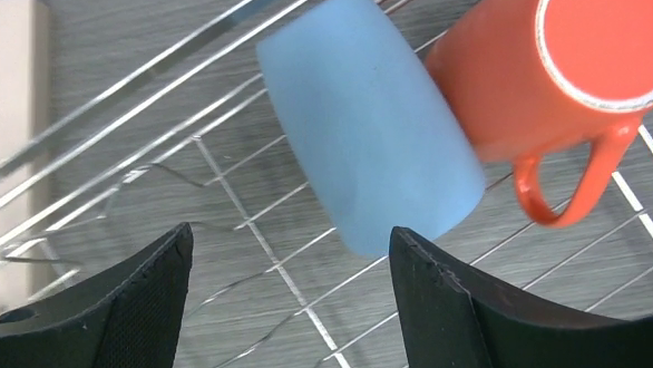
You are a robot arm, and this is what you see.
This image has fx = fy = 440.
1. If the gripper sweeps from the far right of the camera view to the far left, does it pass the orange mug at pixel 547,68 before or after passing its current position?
before
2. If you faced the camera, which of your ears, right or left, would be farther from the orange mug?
right
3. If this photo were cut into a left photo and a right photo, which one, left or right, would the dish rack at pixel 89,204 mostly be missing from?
right
